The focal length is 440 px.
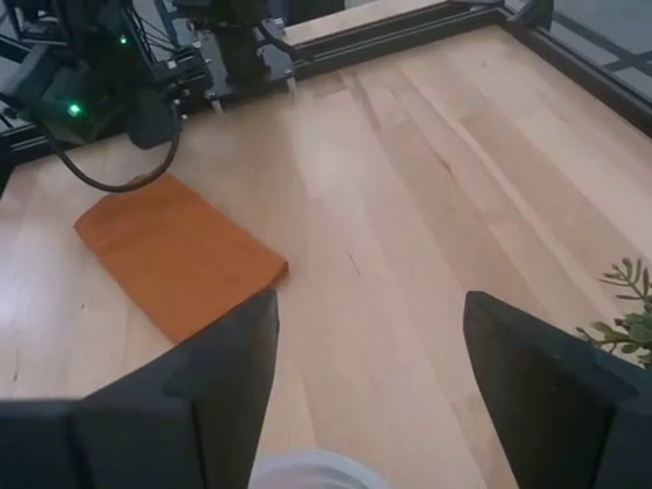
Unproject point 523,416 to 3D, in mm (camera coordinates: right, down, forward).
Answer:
(36, 32, 80)

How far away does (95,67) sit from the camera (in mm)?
409

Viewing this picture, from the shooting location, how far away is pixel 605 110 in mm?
457

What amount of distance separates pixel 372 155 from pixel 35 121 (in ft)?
1.05

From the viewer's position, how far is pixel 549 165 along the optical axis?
1.377 feet

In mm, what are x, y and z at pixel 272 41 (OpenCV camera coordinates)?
(-73, -279, 605)

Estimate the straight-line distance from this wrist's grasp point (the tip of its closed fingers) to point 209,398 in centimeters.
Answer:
5.7

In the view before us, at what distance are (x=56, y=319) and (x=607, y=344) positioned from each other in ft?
1.42

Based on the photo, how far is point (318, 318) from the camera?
35.6cm

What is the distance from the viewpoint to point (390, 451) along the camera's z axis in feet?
0.92

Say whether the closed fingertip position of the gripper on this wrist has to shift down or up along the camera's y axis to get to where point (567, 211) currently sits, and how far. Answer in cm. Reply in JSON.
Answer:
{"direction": "up", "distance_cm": 4.7}

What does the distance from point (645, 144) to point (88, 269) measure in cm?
55.9

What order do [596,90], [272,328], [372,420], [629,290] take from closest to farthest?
[272,328] < [372,420] < [629,290] < [596,90]

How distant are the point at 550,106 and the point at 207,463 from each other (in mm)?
525

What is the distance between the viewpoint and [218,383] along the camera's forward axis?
63mm

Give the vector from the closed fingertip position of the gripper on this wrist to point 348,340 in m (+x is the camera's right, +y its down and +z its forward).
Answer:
(0.004, 0.055, 0.228)

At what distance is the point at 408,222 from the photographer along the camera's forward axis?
40.6 centimetres

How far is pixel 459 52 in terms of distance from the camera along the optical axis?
1.935 feet

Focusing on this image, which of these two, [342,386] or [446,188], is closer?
[342,386]

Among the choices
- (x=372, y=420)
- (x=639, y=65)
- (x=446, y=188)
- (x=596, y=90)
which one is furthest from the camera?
(x=639, y=65)

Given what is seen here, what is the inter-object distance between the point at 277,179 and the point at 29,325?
274 millimetres

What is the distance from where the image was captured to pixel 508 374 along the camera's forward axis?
8.5 centimetres

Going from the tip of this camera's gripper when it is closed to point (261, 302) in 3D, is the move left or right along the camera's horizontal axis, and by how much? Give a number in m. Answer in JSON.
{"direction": "left", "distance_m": 0.027}

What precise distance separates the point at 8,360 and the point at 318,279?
279mm

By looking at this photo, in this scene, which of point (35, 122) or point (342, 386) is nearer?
point (342, 386)

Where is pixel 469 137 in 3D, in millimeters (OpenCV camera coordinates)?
(154, -114, 469)
